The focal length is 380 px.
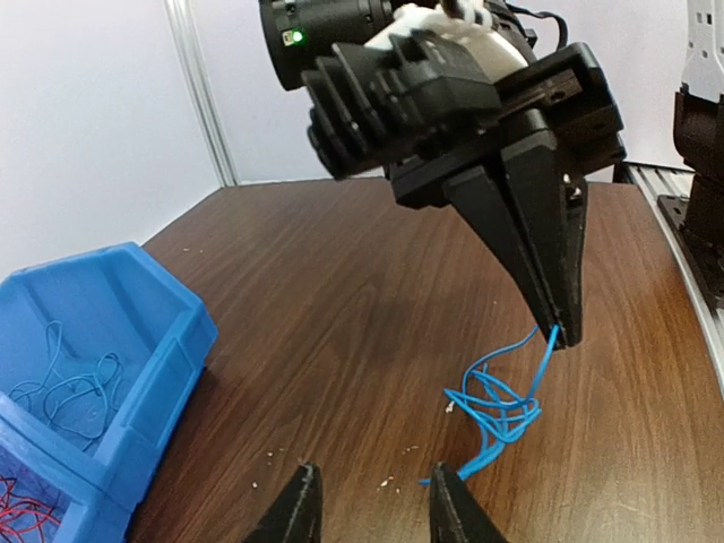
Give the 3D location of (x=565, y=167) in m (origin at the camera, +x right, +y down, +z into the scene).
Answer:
(0.072, -0.043, 0.126)

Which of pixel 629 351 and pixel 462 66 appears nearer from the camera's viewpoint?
pixel 462 66

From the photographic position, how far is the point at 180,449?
218 mm

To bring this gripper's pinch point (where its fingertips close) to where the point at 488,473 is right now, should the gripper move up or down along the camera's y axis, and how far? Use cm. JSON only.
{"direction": "down", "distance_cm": 4.6}

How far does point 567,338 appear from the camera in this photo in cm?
13.1

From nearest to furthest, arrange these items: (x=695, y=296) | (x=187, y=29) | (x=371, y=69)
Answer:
1. (x=371, y=69)
2. (x=695, y=296)
3. (x=187, y=29)

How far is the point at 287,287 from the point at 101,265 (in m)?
0.17

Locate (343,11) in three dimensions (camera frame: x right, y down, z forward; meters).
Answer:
(-0.013, -0.126, 0.146)

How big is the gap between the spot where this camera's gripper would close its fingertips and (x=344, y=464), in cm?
11.6

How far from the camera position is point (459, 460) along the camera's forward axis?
186mm

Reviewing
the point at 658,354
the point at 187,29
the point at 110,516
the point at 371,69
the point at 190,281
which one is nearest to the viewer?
the point at 371,69

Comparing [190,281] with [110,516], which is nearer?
[110,516]

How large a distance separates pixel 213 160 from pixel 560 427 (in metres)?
0.74

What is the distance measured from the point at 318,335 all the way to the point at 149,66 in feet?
1.94

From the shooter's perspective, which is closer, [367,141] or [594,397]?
[367,141]

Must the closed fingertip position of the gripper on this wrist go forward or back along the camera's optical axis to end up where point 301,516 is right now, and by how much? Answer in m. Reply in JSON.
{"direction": "back", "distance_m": 0.023}

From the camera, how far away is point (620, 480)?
151 mm

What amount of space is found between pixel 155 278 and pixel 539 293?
237 mm

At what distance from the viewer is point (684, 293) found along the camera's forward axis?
9.50 inches

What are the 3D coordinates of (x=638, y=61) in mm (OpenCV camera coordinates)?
(354, -294, 361)

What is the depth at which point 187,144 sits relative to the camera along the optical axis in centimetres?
63.1

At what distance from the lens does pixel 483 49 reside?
0.10 metres

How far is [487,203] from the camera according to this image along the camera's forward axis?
0.13 m

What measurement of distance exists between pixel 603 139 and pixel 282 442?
0.23 meters

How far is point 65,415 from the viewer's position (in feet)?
0.82

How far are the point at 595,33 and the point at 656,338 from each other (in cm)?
40.4

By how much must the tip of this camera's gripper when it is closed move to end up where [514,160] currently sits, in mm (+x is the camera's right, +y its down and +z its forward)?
(48, -95, 27)
